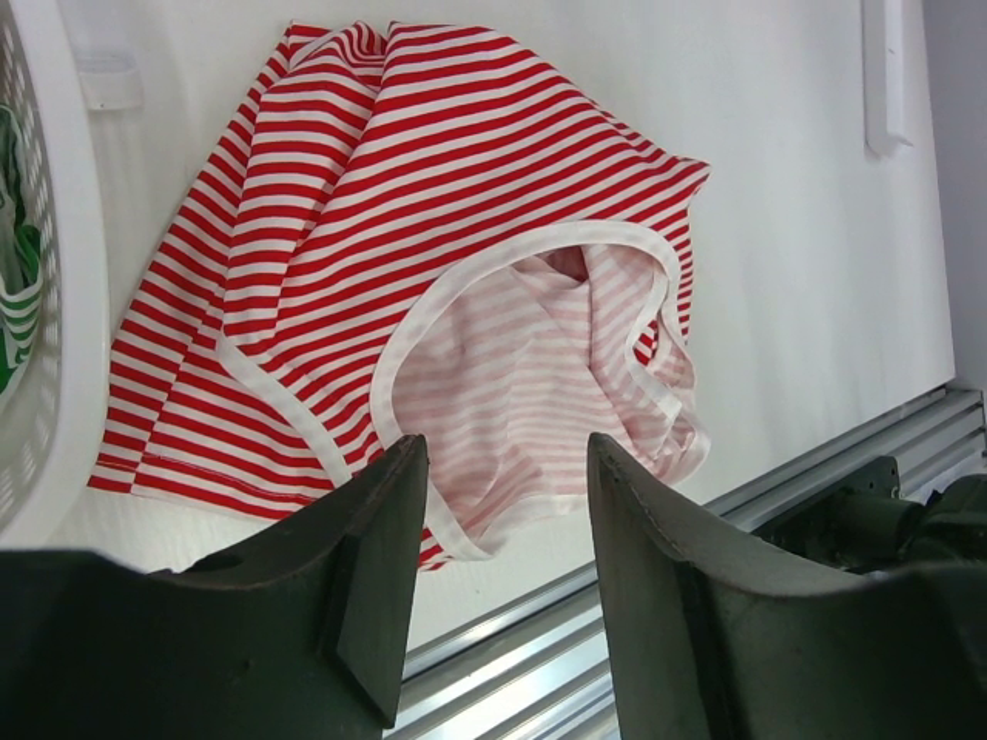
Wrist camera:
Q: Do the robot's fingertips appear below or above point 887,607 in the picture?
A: Above
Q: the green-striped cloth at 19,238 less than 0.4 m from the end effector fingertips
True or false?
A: True
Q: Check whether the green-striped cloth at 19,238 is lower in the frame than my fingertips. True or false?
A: False
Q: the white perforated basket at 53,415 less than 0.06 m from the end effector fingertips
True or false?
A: False
